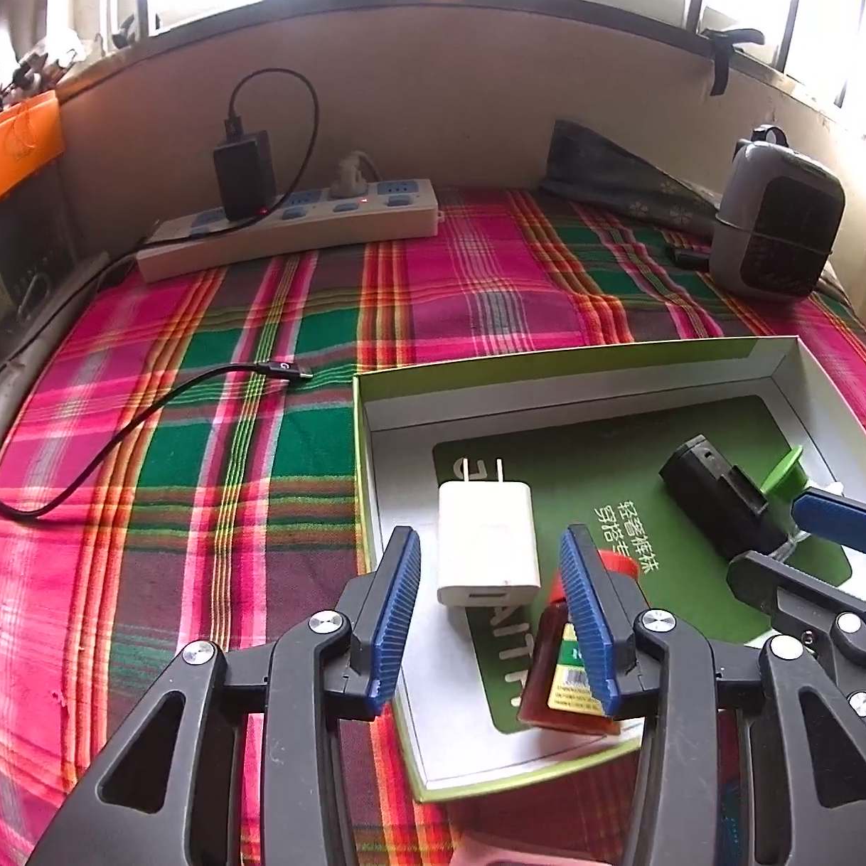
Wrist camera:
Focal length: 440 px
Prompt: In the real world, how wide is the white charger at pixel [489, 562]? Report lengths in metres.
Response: Probably around 0.031 m.

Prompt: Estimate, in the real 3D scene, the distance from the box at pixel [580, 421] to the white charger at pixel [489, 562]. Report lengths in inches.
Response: That's roughly 3.6 in.

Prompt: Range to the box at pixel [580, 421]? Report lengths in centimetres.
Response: 20.1 cm, roughly.

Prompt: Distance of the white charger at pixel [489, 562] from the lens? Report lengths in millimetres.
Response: Depth: 133 mm.

